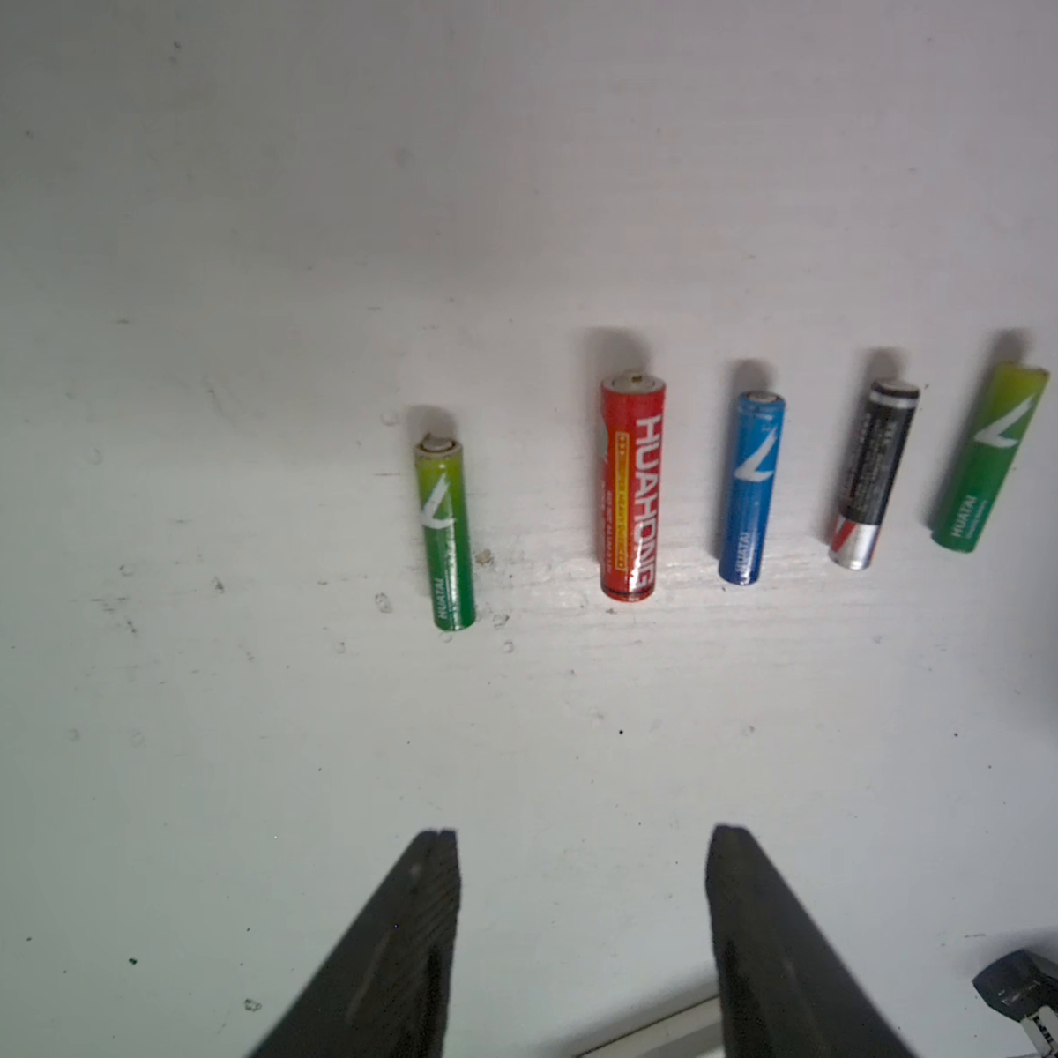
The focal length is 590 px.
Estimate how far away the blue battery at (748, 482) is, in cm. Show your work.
True size ≈ 4.3 cm
Opposite edges: (733, 582), (763, 392)
Apparent size = √((763 − 733)² + (582 − 392)²) = 192 px
Depth = focal length × true size ÷ apparent size = 590 × 4.3 ÷ 192 = 13.2 cm
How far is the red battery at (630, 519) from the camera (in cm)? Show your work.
True size ≈ 4.8 cm
Opposite edges: (628, 601), (634, 372)
Apparent size = √((634 − 628)² + (601 − 372)²) = 229 px
Depth = focal length × true size ÷ apparent size = 590 × 4.8 ÷ 229 = 12.4 cm
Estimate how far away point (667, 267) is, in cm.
11.9
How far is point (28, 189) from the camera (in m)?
0.102
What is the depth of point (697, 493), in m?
0.143
